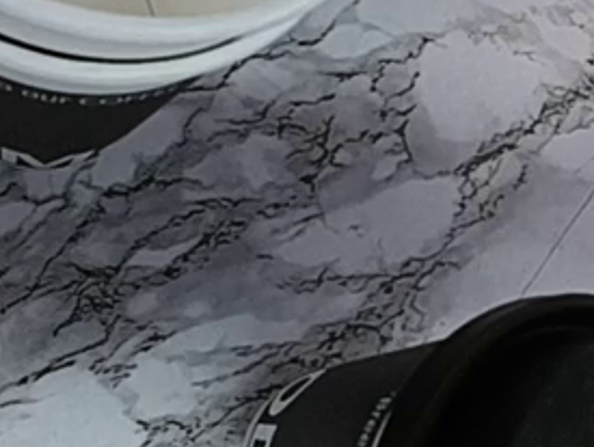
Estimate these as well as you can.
sensor-to-point at (x=104, y=279) distance: 203 millimetres.
the point at (x=24, y=42) camera distance: 95 millimetres.
the point at (x=74, y=134) distance to camera: 149 millimetres.
the point at (x=288, y=154) → the point at (x=74, y=134) length: 96 millimetres.
measured depth of the point at (x=277, y=113): 234 millimetres.
